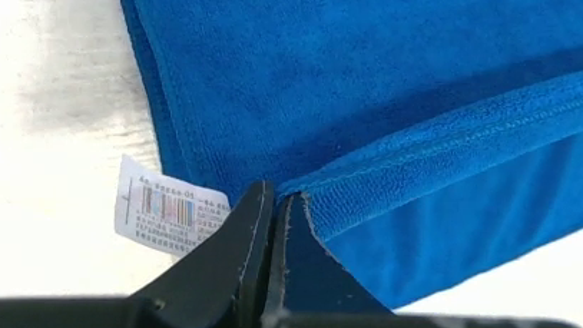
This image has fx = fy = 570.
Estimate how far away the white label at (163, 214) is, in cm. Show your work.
Physical size ≈ 2.0 cm
Edge pixels: (151, 247), (177, 179)
Size in pixels = √((177 − 151)² + (247 − 179)²) = 73 px
Depth = focal length × physical size / size in pixels = 570 × 2.0 / 73 = 15.6 cm
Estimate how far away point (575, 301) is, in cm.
39.0
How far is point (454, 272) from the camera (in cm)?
33.0
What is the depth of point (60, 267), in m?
0.234
